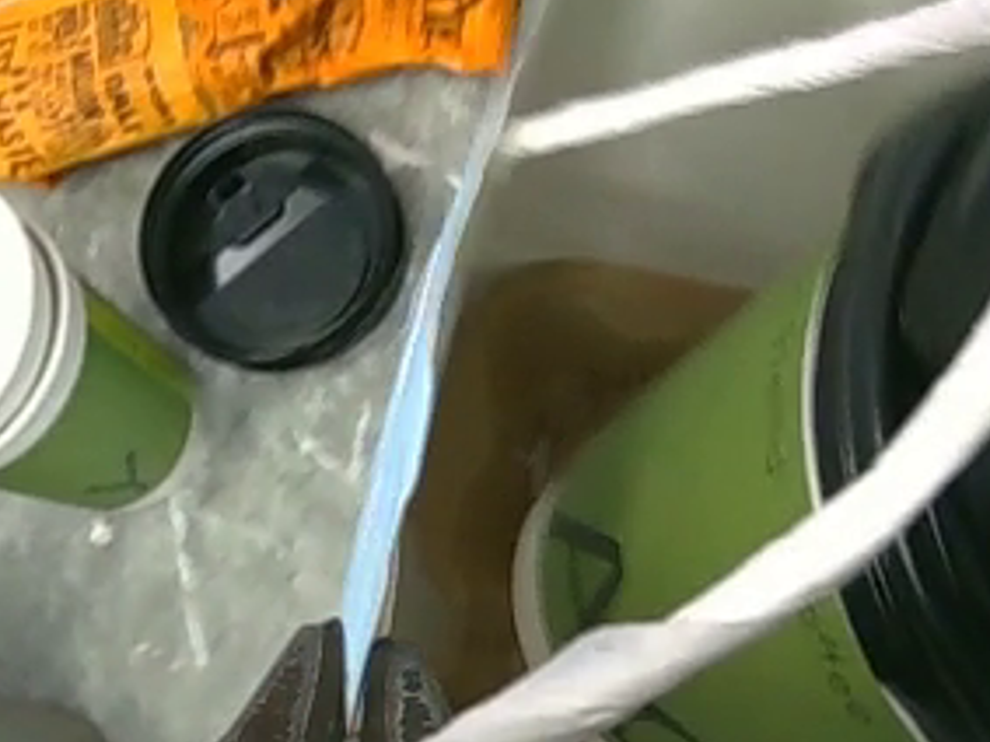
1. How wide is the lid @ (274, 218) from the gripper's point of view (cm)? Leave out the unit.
9.5
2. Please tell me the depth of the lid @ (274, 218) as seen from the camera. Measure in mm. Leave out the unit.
487
